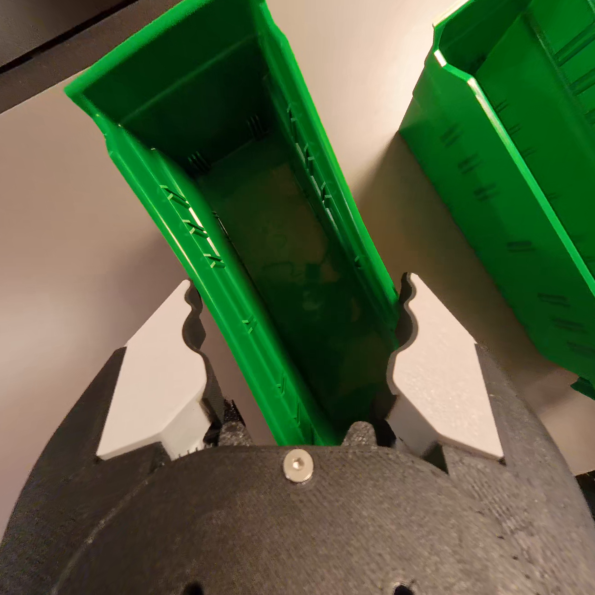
A string stretched from point <444, 315> to point <236, 47> would measure 17.4 centimeters.
The camera depth at point <369, 40> is 22.4 centimeters.
In this photo, of point <444, 315> and point <236, 47>, the more distant one is point <236, 47>.
The distance separating point <345, 109> and point <100, 23> is roughly 24.1 centimeters.
The nearer to the camera, of point <196, 400> and point <386, 277>, is point <196, 400>.
Point <100, 23> appears at a camera distance of 23.2 centimeters.
